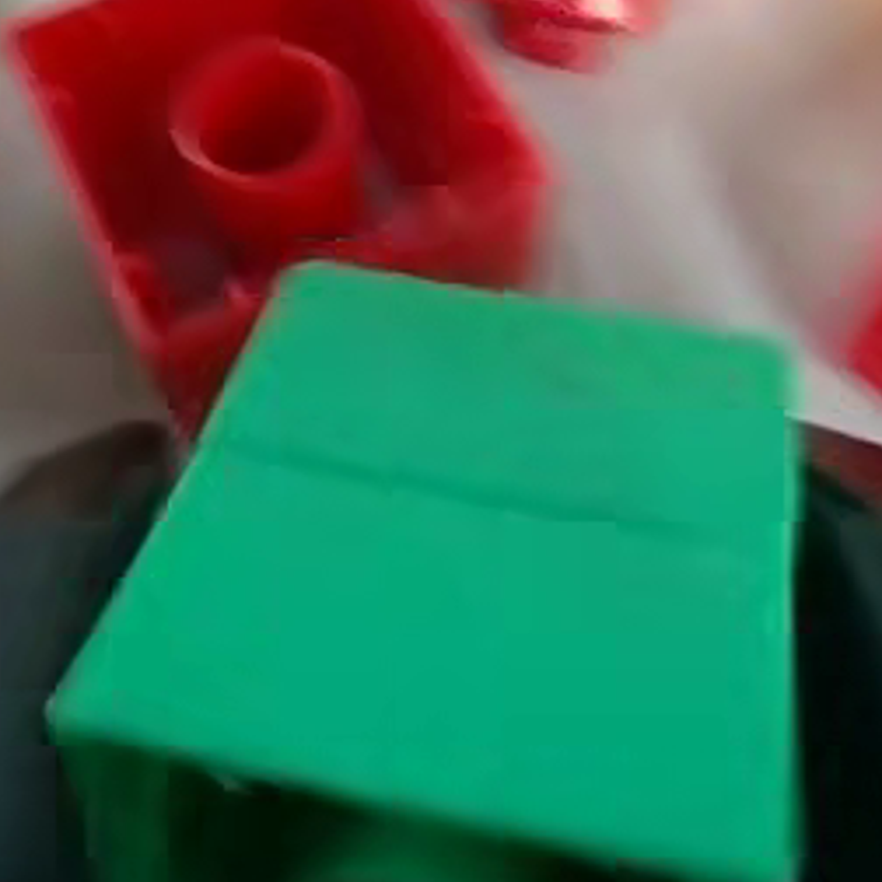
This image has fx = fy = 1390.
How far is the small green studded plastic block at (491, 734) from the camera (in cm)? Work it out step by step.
Actual size: about 3.3 cm
Edge pixels: (77, 654), (795, 793)
Size in the image = sqrt((795 - 77)^2 + (793 - 654)^2) = 731 px
Depth = focal length * actual size / size in the image = 1390 * 3.3 / 731 = 6.3 cm
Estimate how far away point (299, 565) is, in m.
0.068
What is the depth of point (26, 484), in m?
0.087
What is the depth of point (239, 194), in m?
0.105
